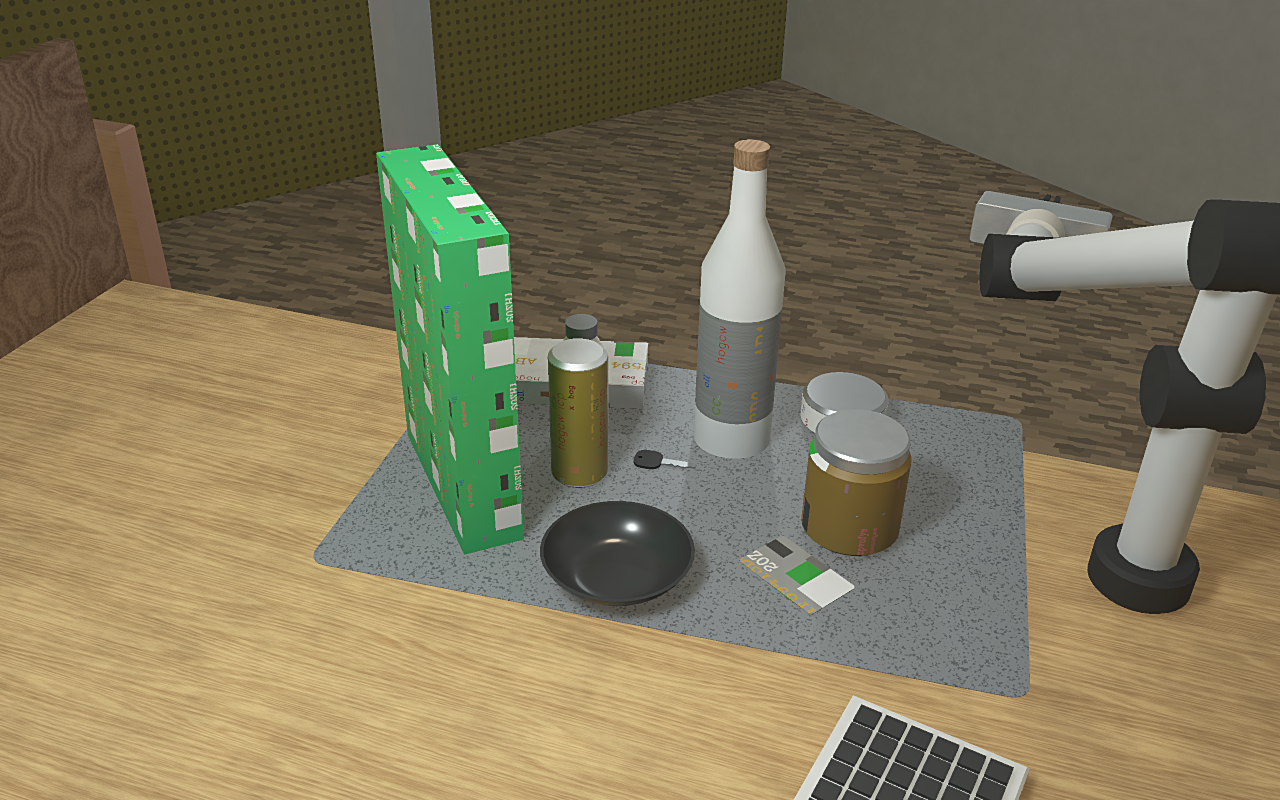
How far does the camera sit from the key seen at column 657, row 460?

112.4 centimetres

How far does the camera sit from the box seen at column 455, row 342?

89.6 centimetres

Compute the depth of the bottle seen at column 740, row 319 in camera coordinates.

105.0 centimetres

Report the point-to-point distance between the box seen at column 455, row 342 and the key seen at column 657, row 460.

29.5 centimetres

